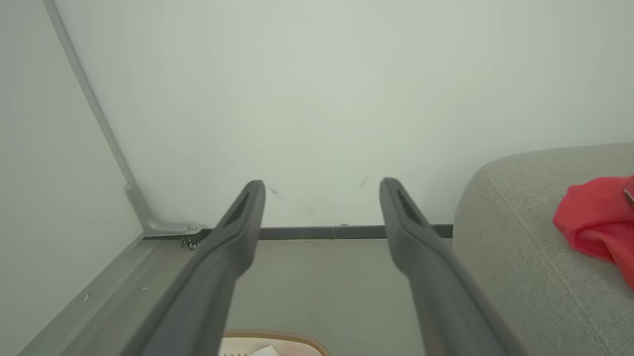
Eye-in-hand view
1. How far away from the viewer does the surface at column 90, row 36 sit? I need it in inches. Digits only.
32.1
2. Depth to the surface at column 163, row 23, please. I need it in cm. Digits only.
75.9
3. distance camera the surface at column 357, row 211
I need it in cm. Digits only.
90.3
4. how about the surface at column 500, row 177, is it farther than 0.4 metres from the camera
yep
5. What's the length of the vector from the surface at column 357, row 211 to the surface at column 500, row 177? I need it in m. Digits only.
0.468
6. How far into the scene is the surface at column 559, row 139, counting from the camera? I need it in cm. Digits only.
69.1
